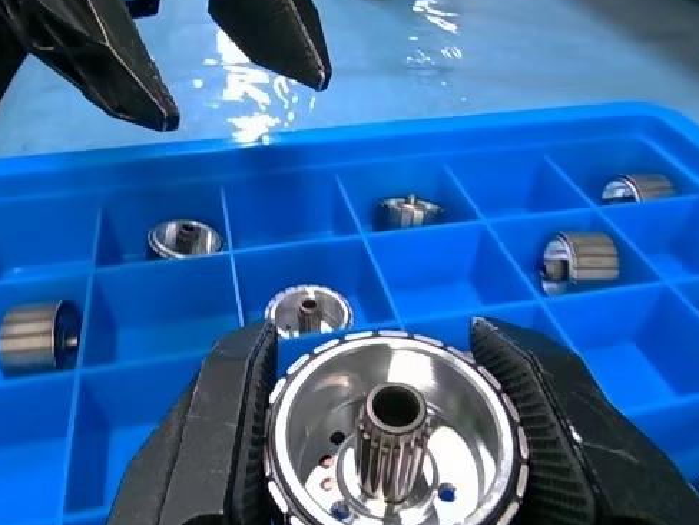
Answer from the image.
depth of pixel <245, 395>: 7.6 centimetres
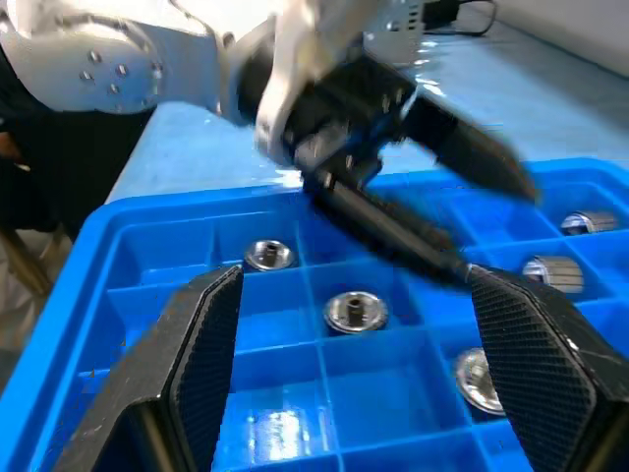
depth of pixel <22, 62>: 16.6 centimetres
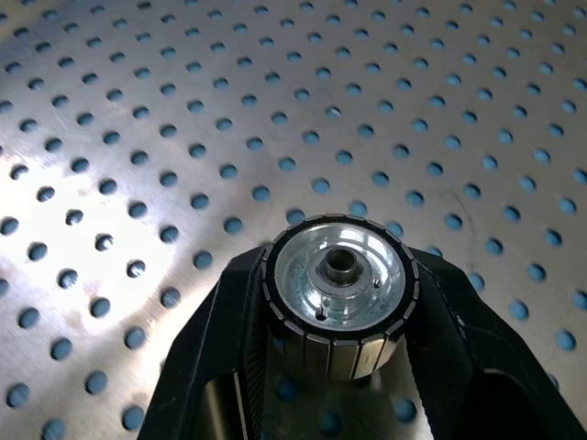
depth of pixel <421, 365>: 8.1 centimetres
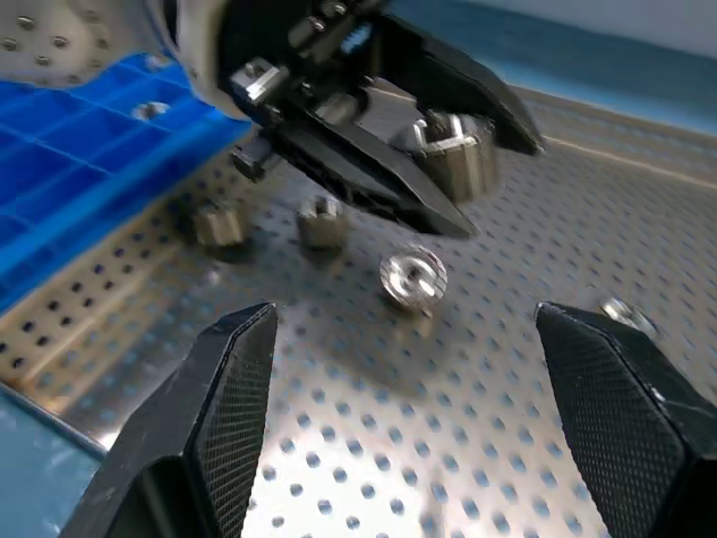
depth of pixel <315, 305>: 28.1 centimetres
